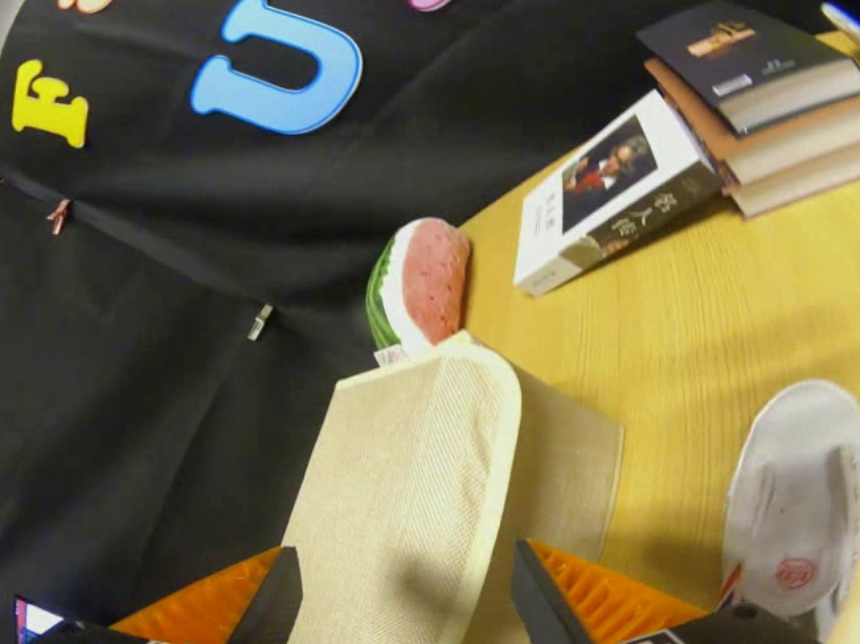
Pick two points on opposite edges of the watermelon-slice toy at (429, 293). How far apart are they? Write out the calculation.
Physical size ~ 13.5 cm
Opposite edges: (369, 288), (465, 296)
Size in the image = sqrt((465 - 369)**2 + (296 - 288)**2) = 96 px
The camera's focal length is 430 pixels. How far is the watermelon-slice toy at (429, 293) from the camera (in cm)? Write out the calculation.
Distance from the camera = focal length * physical size / size in the image = 430 * 13.5 / 96 = 60.5 cm
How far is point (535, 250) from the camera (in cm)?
45.2
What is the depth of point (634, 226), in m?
0.332
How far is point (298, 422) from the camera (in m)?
1.105
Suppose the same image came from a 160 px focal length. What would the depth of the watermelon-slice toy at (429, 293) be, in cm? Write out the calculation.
Distance from the camera = focal length * physical size / size in the image = 160 * 13.5 / 96 = 22.5 cm
